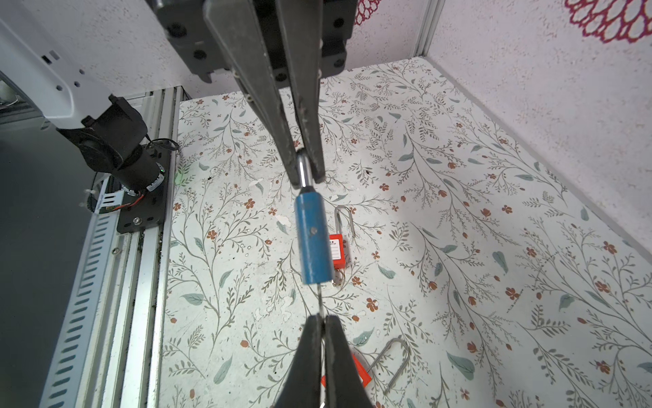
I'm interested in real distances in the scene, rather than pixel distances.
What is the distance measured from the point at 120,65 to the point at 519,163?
3.039ft

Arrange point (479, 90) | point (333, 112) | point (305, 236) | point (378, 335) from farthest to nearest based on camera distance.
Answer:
point (479, 90)
point (333, 112)
point (378, 335)
point (305, 236)

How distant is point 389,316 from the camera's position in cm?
31.0

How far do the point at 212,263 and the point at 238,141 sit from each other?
0.845ft

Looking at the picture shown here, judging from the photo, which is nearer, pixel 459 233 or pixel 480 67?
pixel 459 233

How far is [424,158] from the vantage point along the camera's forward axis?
0.467 metres

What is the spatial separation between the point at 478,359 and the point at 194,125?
651mm

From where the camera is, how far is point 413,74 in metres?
0.645

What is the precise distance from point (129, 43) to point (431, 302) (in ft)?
2.610

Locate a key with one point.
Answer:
[319, 300]

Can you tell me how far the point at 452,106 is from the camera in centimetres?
56.3

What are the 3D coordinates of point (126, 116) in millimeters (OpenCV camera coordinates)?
(-294, -112, 339)

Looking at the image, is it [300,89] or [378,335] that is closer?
[300,89]

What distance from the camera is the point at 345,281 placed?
336 millimetres

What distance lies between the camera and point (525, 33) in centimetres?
47.4

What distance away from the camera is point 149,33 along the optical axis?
52.8 cm

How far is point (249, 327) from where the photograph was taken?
0.304 metres

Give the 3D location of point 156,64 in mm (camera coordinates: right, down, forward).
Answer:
(-423, -312, 575)
